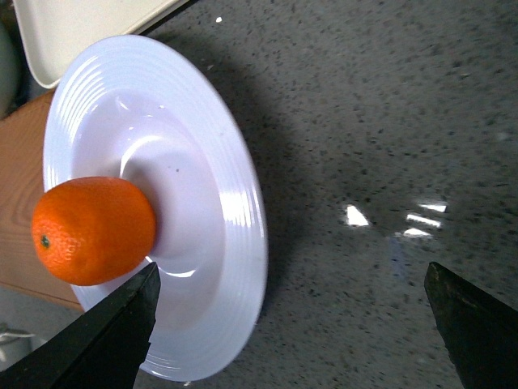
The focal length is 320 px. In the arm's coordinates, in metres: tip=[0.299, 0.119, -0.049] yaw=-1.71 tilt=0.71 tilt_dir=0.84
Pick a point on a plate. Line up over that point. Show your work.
Plate: at (235, 203)
Spot straight below the gripper: (357, 229)
Gap right in the picture ≈ -0.047 m
Gap up in the picture ≈ 0.012 m
Picture right, in the arm's axes = (cos(yaw), sin(yaw)) = (cos(-1.71), sin(-1.71)) = (-0.139, -0.990)
Picture up, in the arm's axes = (-sin(yaw), cos(yaw)) = (0.990, -0.139)
Move = gap right * picture right + gap up * picture up = -0.047 * (-0.139, -0.990) + 0.012 * (0.990, -0.139) = (0.018, 0.045) m
Target = tip + move = (0.299, 0.119) + (0.018, 0.045) = (0.317, 0.164) m
Distance to move = sqrt(0.018^2 + 0.045^2) = 0.048 m
Lined up before the move (within 0.02 m)? 0.048 >= 0.02, so no
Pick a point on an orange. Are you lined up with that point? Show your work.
Orange: at (93, 231)
Spot straight below the gripper: (357, 229)
Gap right in the picture ≈ -0.133 m
Gap up in the picture ≈ -0.012 m
Picture right, in the arm's axes = (cos(yaw), sin(yaw)) = (cos(-1.71), sin(-1.71)) = (-0.139, -0.990)
Picture up, in the arm's axes = (-sin(yaw), cos(yaw)) = (0.990, -0.139)
Move = gap right * picture right + gap up * picture up = -0.133 * (-0.139, -0.990) + (-0.012) * (0.990, -0.139) = (0.007, 0.133) m
Target = tip + move = (0.299, 0.119) + (0.007, 0.133) = (0.306, 0.252) m
Distance to move = sqrt(0.007^2 + 0.133^2) = 0.133 m
Lined up (within 0.02 m)? 0.133 >= 0.02, so no
